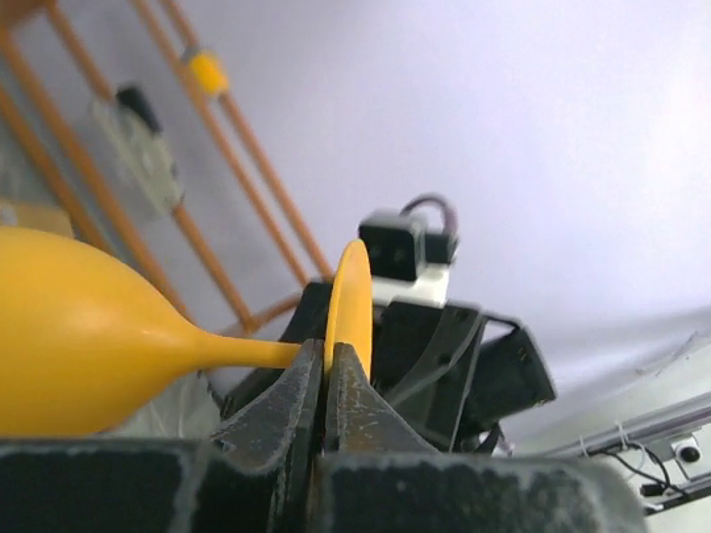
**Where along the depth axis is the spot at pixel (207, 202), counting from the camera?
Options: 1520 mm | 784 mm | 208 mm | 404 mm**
784 mm

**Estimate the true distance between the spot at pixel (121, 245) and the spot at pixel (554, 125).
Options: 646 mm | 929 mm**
646 mm

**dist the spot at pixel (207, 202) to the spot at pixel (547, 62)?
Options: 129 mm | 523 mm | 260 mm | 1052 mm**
523 mm

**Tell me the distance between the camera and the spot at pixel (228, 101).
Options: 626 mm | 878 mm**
626 mm

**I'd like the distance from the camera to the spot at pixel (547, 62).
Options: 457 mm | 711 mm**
711 mm

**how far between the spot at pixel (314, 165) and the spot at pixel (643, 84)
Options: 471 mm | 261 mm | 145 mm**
471 mm

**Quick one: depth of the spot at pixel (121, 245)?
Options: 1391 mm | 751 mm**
751 mm

